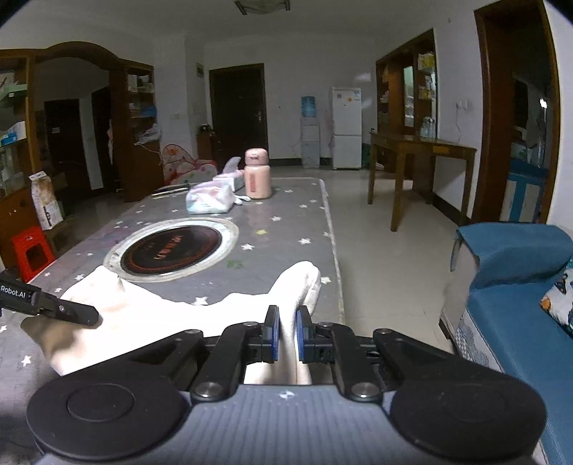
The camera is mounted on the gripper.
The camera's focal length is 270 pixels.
Operator: Compared with the spot now at the image centre, does the round dark inset plate seen at [174, 249] slip out of the picture later or earlier when the camera turns right?
Robot: earlier
Operator: Would a sleeve tailored to the white fridge seen at [347, 99] be too loose on the pink flask?
Robot: yes
Operator: When carrying the white fridge seen at [347, 99] past obstacles, does the arm need more clearance than with the pink flask?
Robot: yes
Operator: Scanning the photo from its left edge to its right, does the centre come before or after the round dark inset plate seen at [174, 249]?
Robot: after
